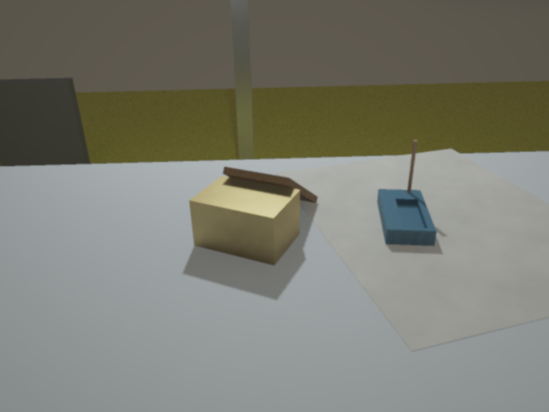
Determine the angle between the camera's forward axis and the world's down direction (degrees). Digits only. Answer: 62
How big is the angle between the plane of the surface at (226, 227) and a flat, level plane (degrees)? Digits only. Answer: 90
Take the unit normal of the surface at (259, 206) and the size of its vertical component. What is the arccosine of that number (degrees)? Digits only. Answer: 0
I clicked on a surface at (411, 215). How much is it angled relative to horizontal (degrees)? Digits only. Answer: 0
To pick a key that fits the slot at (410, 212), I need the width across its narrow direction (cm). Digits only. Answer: 2.6
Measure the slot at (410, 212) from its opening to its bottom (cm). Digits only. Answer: 0.8
